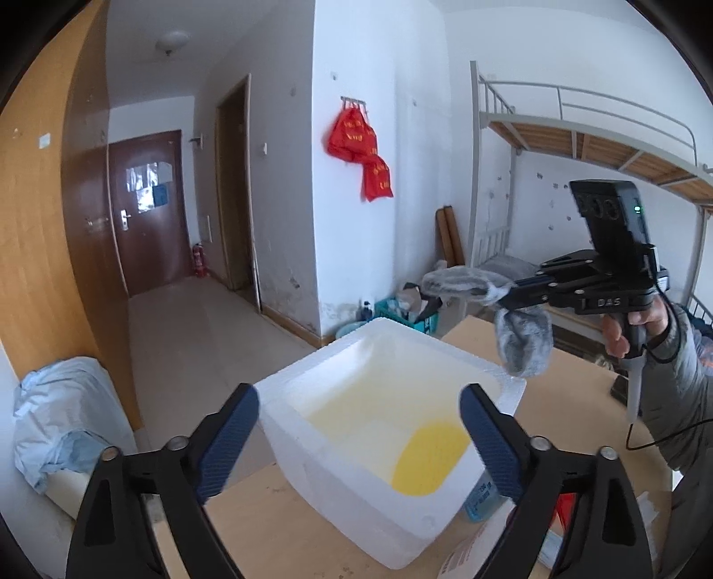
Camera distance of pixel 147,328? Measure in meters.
It's about 2.031m away.
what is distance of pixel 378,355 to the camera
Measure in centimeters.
About 30.1cm.
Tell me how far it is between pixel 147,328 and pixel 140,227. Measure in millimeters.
1482mm
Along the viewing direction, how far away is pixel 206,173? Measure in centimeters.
241.7cm from the camera.
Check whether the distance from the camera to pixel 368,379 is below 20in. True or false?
true
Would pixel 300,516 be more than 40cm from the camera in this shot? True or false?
false
